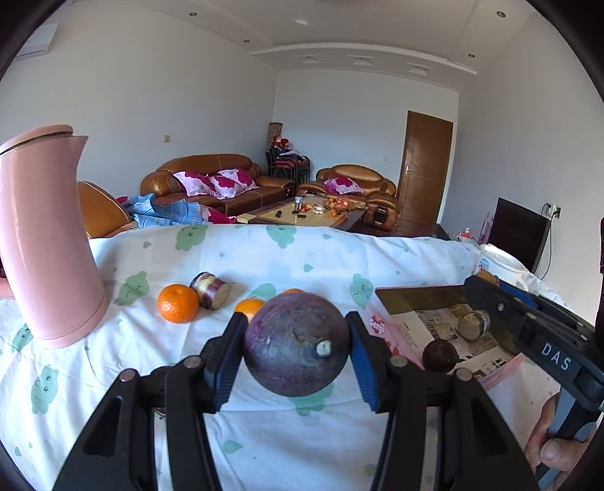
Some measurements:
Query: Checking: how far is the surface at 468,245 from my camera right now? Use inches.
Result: I'd estimate 15.5in.
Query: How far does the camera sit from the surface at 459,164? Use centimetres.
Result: The camera is 293.3cm from the surface at 459,164.
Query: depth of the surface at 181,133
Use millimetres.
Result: Around 2339mm.
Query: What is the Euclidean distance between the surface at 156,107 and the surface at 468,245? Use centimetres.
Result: I'd say 295.5cm.
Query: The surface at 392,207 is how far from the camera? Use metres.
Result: Somewhere near 3.015m.
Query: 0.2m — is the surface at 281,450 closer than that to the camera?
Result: Yep.
